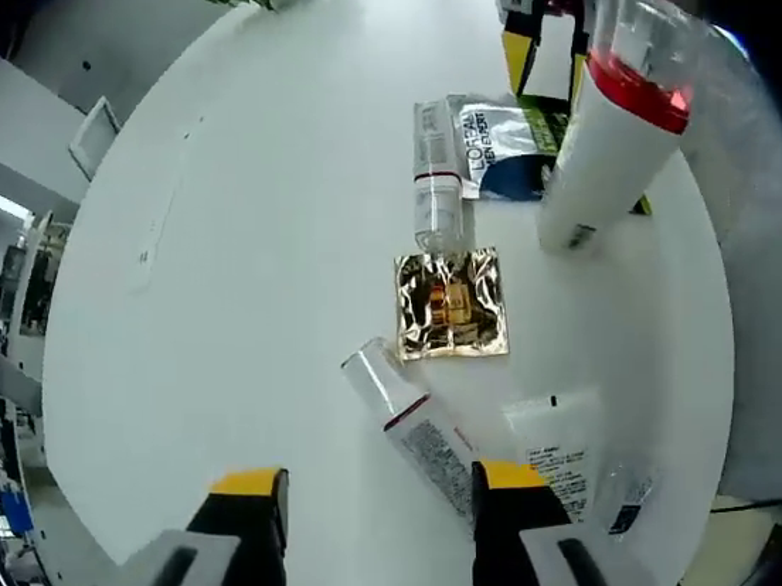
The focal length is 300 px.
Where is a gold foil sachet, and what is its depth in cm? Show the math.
Pixel: (449, 292)
Edges: (399, 309), (502, 300)
Apparent size = sqrt((502 - 399)^2 + (309 - 300)^2) = 103 px
Real size: about 6.2 cm
Depth = focal length * real size / apparent size = 300 * 6.2 / 103 = 18.1 cm
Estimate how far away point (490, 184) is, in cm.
17.3
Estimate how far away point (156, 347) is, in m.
0.241
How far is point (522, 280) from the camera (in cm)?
16.1
